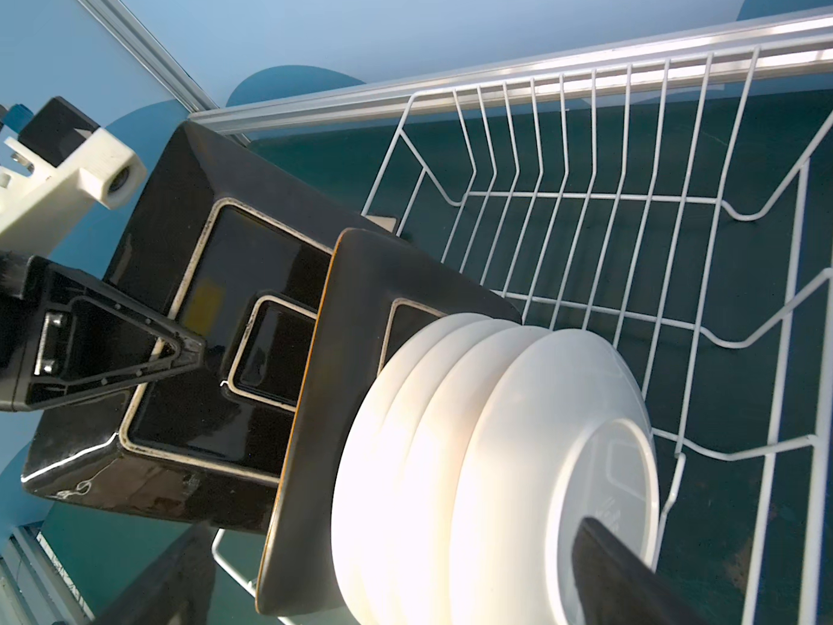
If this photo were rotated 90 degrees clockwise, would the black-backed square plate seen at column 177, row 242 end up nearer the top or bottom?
top
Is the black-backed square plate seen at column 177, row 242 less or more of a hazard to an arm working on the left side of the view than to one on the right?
more
